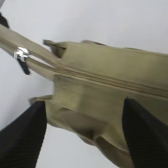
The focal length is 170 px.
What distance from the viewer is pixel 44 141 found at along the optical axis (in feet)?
1.305

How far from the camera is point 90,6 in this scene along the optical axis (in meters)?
0.456

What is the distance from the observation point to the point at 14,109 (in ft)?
1.444

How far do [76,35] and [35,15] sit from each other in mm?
162

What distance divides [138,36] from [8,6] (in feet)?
1.417

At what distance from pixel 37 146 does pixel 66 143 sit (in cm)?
29.5

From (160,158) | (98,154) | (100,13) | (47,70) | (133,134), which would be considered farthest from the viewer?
(100,13)

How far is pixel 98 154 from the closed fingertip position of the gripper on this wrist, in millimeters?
269

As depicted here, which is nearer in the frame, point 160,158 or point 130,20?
point 160,158

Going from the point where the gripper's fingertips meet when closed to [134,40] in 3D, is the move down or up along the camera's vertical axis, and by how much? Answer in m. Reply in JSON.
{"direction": "up", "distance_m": 0.121}

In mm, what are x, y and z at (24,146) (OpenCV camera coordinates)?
(-28, 30, 84)

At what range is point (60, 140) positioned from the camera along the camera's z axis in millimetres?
391

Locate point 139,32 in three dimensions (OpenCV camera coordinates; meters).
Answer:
(0.129, -0.117, 0.392)

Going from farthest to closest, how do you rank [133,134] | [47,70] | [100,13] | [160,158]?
[100,13]
[47,70]
[133,134]
[160,158]

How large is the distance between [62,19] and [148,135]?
45.2 cm

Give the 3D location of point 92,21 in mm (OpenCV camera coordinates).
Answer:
(22, -163, 440)

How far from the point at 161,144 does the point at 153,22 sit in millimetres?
382

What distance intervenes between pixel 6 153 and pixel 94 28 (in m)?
0.407

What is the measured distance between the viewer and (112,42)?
40.5cm

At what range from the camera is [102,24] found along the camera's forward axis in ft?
1.402

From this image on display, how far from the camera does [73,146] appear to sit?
14.91 inches

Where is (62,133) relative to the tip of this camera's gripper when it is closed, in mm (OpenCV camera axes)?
(-50, 91, 272)

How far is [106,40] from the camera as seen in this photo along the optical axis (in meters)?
0.412

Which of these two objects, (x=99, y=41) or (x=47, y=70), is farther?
(x=99, y=41)

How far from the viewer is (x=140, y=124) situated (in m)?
0.090

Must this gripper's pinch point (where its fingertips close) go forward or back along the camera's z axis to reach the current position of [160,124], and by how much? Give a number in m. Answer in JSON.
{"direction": "back", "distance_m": 0.037}
